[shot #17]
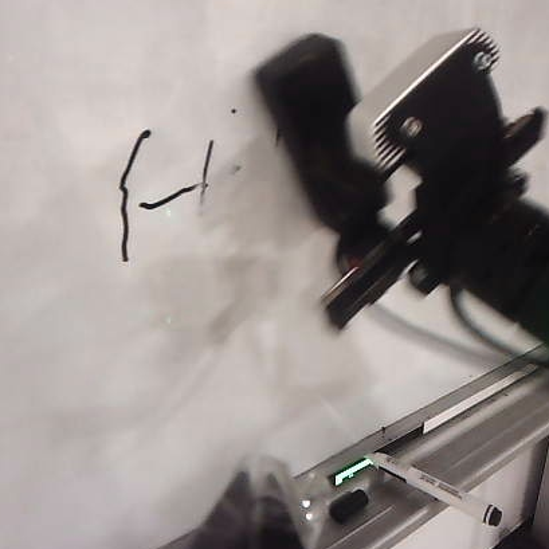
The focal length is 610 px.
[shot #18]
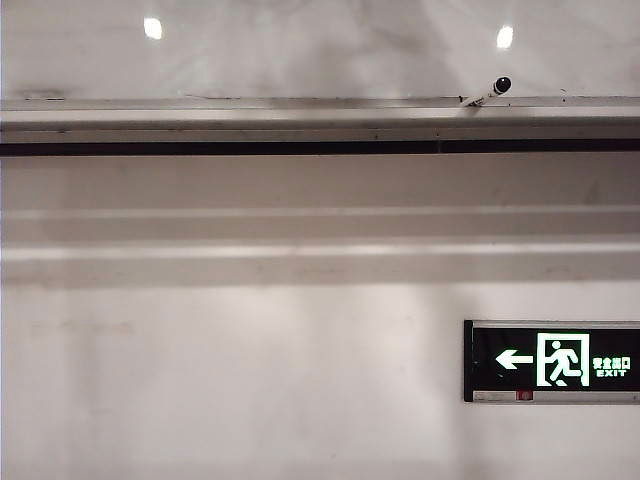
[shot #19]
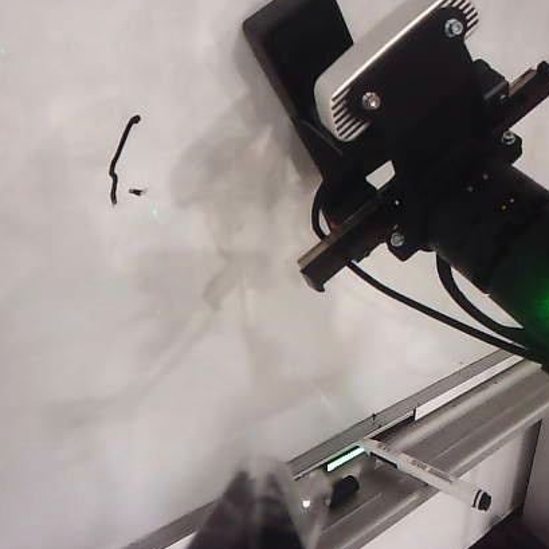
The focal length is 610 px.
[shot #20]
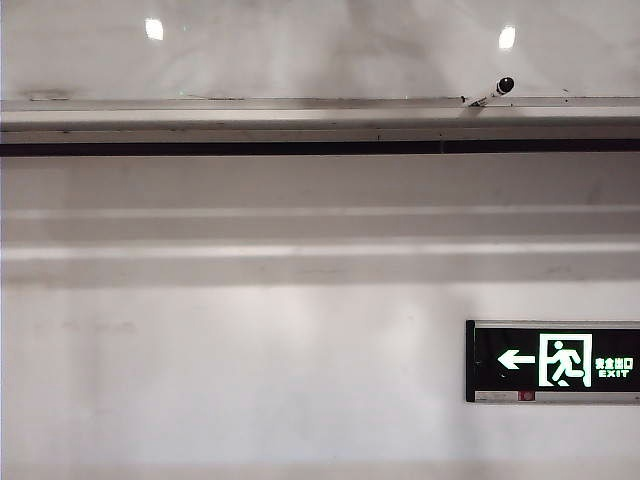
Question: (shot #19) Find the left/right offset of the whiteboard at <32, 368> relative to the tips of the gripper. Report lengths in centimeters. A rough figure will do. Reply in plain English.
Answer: Maybe 14 centimetres to the left.

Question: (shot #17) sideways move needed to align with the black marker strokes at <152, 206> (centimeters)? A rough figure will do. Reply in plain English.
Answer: Around 8 centimetres to the left.

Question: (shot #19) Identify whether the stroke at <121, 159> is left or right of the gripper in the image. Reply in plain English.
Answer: Left, no doubt.

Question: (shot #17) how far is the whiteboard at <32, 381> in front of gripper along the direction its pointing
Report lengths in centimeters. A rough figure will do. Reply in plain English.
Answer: Looks like 19 centimetres.

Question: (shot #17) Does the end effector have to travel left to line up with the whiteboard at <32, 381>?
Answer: yes

